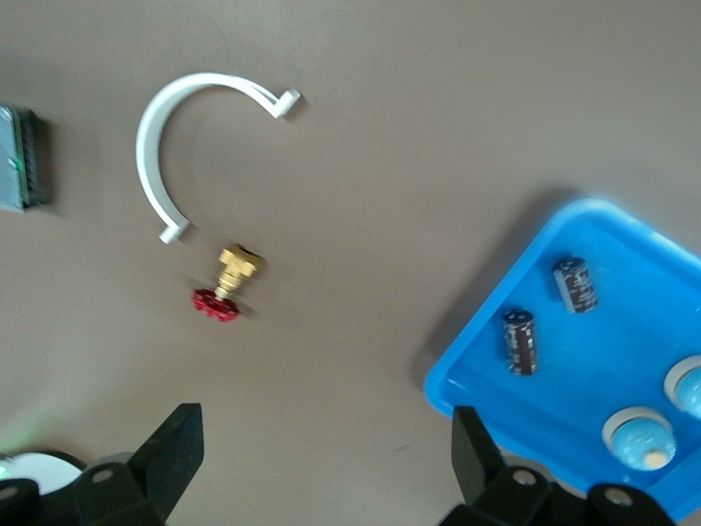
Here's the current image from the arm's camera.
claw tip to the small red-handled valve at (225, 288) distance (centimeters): 29.9
